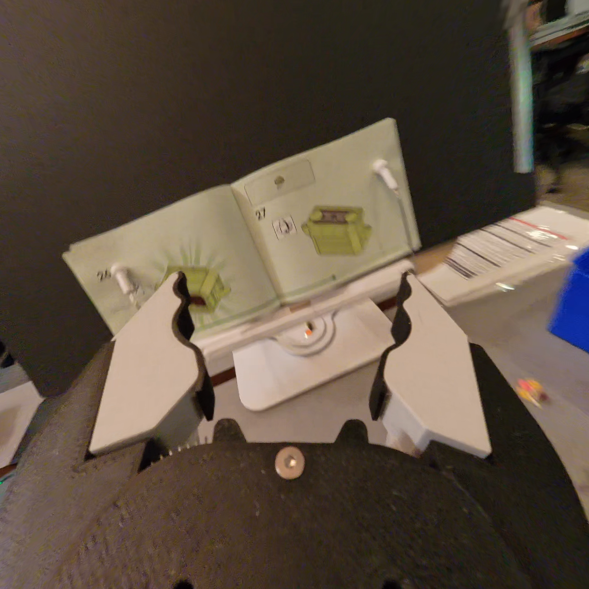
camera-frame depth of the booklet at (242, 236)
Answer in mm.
190 mm
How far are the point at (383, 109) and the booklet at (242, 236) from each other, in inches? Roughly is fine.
6 in
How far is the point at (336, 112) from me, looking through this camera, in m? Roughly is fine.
0.18 m
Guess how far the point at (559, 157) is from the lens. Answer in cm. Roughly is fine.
181 cm
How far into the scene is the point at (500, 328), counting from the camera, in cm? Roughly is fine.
30 cm
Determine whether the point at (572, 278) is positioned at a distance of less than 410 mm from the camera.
yes
